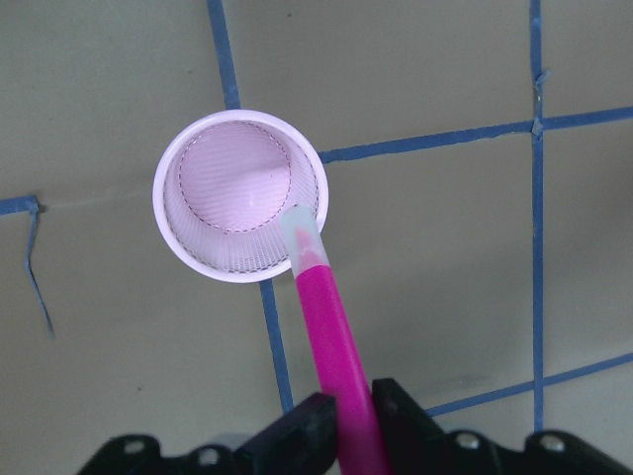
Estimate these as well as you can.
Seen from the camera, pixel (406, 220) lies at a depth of 370 mm.
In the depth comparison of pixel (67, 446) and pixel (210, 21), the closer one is pixel (210, 21).
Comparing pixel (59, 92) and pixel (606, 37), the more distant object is pixel (606, 37).
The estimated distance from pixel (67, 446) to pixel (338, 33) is 372 mm.
